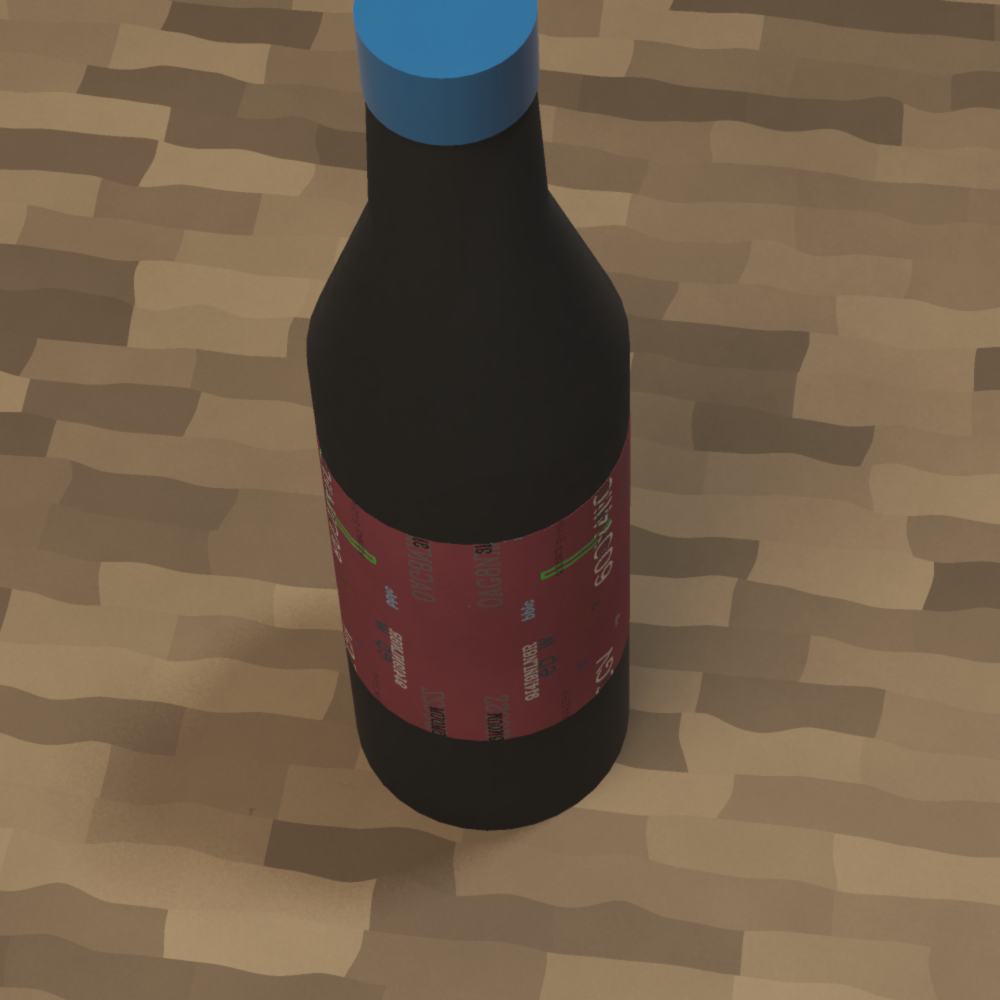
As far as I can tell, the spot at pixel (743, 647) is 74.9 cm from the camera.
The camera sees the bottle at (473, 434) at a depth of 60.4 cm.
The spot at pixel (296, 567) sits 76.4 cm from the camera.
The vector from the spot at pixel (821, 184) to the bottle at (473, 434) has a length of 23.8 cm.
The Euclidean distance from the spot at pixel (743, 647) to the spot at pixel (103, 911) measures 15.2 cm.
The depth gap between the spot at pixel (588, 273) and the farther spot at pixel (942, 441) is 16.8 cm.
